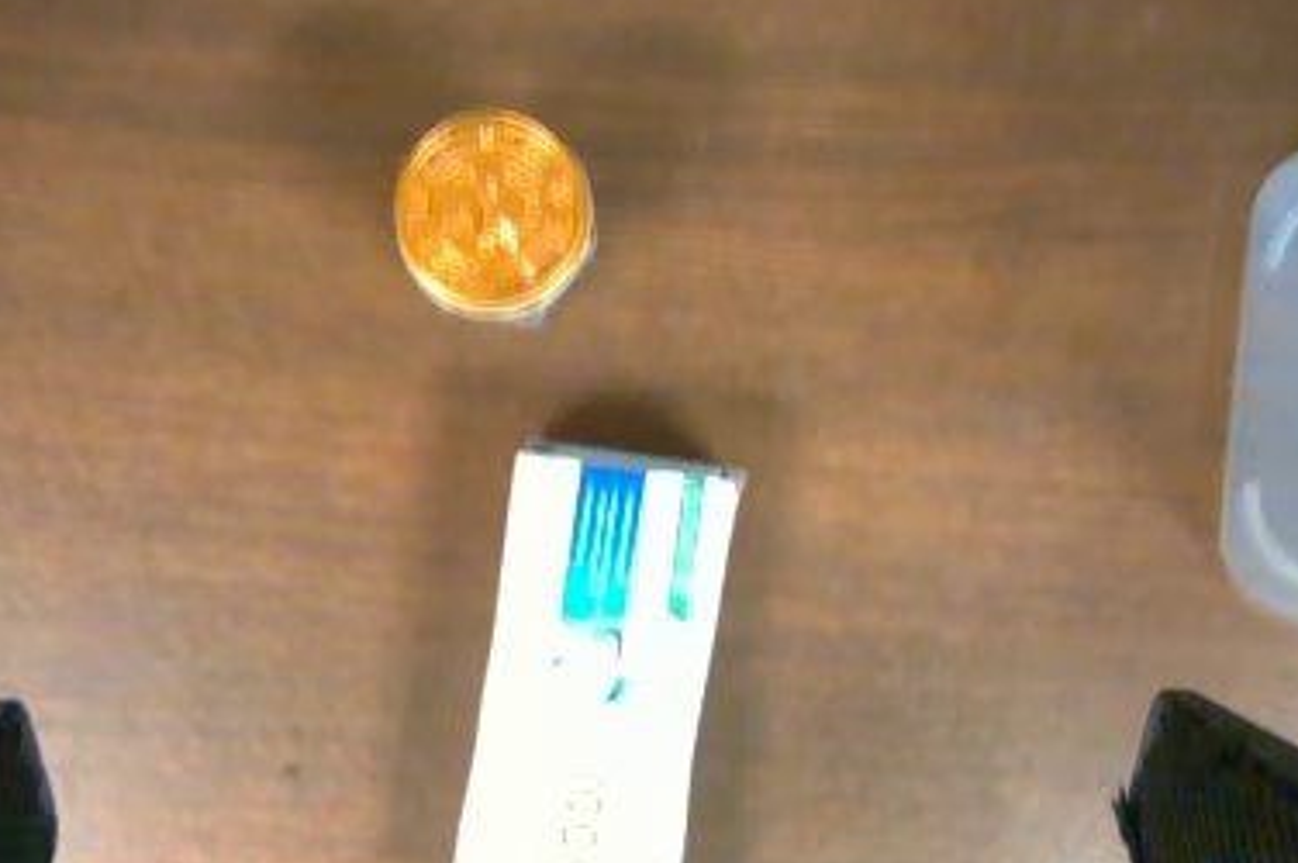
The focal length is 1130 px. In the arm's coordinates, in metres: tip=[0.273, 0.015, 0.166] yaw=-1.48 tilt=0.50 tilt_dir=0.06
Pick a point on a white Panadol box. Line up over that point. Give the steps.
White Panadol box: at (616, 516)
Where the gripper would land: (585, 551)
Offset right in the image ≈ 0.007 m
Offset up in the image ≈ 0.007 m
Image right, in the arm's axes = (cos(yaw), sin(yaw)) = (cos(-1.48), sin(-1.48)) = (0.091, -0.996)
Image up, in the arm's axes = (-sin(yaw), cos(yaw)) = (0.996, 0.091)
Move = offset right × image right + offset up × image up = 0.007 × (0.091, -0.996) + 0.007 × (0.996, 0.091) = (0.008, -0.006) m
Goal = tip + move = (0.273, 0.015) + (0.008, -0.006) = (0.281, 0.009) m
Length of the move = √(0.008² + (-0.006)²) = 0.010 m
Lined up before moving (within 0.02 m)? 0.010 < 0.02, so yes
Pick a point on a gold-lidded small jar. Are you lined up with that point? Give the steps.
Gold-lidded small jar: at (495, 184)
Where the gripper would land: (585, 551)
Offset right in the image ≈ -0.019 m
Offset up in the image ≈ 0.075 m
Image right, in the arm's axes = (cos(yaw), sin(yaw)) = (cos(-1.48), sin(-1.48)) = (0.091, -0.996)
Image up, in the arm's axes = (-sin(yaw), cos(yaw)) = (0.996, 0.091)
Move = offset right × image right + offset up × image up = -0.019 × (0.091, -0.996) + 0.075 × (0.996, 0.091) = (0.073, 0.026) m
Goal = tip + move = (0.273, 0.015) + (0.073, 0.026) = (0.346, 0.041) m
Length of the move = √(0.073² + 0.026²) = 0.077 m
Lined up (within 0.02 m)? 0.077 ≥ 0.02, so no
